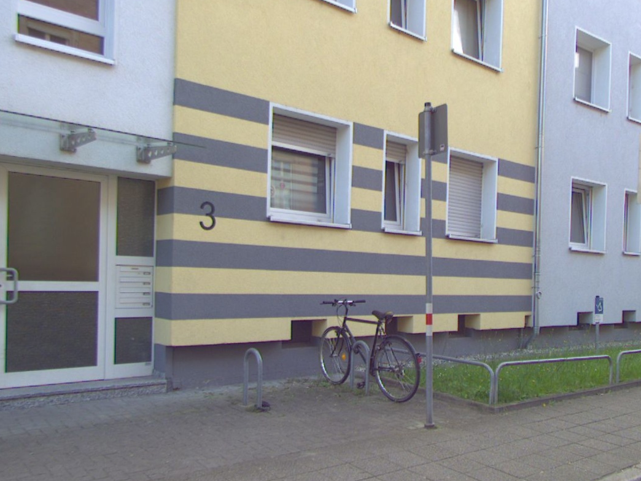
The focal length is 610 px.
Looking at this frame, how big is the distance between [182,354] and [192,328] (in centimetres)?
33

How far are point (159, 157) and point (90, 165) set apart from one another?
0.68 meters

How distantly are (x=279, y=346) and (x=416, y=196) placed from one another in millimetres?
3062

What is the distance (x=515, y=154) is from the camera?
1040 centimetres

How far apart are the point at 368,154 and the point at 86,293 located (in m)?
3.96

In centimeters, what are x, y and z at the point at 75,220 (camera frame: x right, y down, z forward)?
(-322, -25, 835)

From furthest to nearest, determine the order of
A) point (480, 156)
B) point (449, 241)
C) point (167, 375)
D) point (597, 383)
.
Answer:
1. point (480, 156)
2. point (449, 241)
3. point (597, 383)
4. point (167, 375)

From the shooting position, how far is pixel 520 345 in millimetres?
8668

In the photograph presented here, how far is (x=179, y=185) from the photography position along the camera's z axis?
671cm

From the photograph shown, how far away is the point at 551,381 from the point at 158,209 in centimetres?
503

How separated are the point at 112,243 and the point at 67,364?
1287 mm

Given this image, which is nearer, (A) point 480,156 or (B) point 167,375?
(B) point 167,375

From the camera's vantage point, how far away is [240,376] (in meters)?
7.25

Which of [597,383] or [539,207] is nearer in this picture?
[597,383]

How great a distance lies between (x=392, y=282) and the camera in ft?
28.3

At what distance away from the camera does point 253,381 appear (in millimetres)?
7209

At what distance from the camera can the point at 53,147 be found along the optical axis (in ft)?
19.9

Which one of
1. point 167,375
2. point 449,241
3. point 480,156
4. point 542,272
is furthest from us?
point 542,272

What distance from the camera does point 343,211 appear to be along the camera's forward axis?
825cm

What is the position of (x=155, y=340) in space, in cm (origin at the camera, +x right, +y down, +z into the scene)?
(-184, 109, 695)

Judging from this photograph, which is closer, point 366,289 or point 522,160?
point 366,289

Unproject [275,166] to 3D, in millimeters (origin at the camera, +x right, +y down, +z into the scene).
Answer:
(-559, -908, 7985)

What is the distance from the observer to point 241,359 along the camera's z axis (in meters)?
7.26
